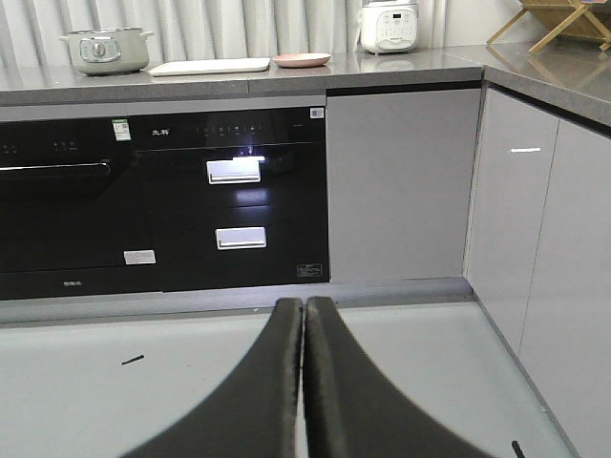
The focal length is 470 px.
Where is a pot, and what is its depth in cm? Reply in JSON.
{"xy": [105, 52], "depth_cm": 151.4}
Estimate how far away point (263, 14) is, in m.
1.905
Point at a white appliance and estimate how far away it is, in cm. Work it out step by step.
Position in the image: (389, 23)
Edge pixels: (361, 27), (417, 27)
Apparent span = 417 - 361 = 56 px
Actual span ~ 20.8 cm
Depth = focal length * actual span / apparent span = 470 * 20.8 / 56 = 174.6 cm
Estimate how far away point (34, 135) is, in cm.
143.5
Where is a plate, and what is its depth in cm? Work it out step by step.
Position in the image: (289, 59)
Edge pixels: (273, 60), (327, 60)
Apparent span = 327 - 273 = 54 px
Actual span ~ 17.8 cm
Depth = focal length * actual span / apparent span = 470 * 17.8 / 54 = 154.9 cm
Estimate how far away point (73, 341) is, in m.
1.635
